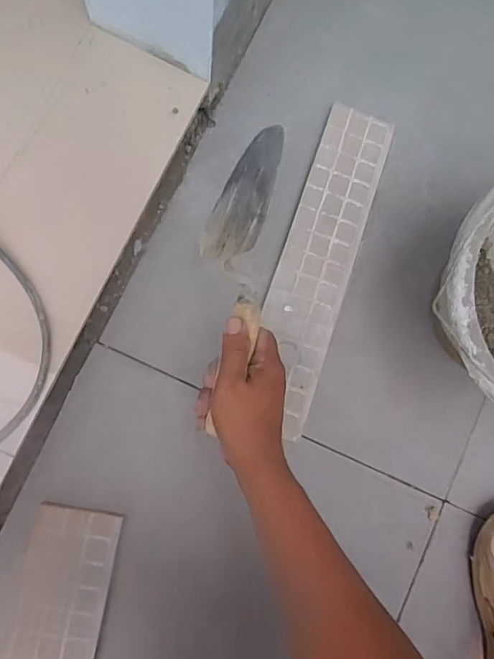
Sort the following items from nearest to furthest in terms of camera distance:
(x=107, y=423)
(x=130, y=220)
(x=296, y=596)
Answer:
(x=296, y=596) < (x=130, y=220) < (x=107, y=423)

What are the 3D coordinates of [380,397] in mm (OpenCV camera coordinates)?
(148, 75, 531)

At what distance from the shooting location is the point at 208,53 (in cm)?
40.2

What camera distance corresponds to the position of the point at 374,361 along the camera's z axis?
20.87 inches

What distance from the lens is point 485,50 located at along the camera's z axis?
1.833ft

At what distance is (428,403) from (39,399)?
403 mm

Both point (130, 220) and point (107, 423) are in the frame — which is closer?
point (130, 220)

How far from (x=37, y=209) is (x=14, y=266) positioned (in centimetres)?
5.6

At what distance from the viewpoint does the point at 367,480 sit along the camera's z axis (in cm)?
52.2

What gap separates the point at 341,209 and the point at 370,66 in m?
0.185

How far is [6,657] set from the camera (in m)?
0.477

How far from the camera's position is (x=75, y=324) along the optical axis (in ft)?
1.374

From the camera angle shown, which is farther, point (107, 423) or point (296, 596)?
point (107, 423)

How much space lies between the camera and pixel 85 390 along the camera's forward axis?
50.5cm

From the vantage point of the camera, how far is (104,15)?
418mm

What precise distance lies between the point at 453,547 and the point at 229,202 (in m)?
0.443

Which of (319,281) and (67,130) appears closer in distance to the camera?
(67,130)

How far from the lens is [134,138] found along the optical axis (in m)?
0.435

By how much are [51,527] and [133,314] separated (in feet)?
0.751

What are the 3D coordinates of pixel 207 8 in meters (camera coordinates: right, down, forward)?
(-0.030, -0.243, 0.354)

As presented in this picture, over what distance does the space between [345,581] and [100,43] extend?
1.650ft

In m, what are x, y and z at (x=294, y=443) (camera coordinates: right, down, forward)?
(0.051, 0.122, 0.514)

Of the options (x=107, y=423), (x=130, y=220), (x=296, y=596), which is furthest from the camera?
(x=107, y=423)
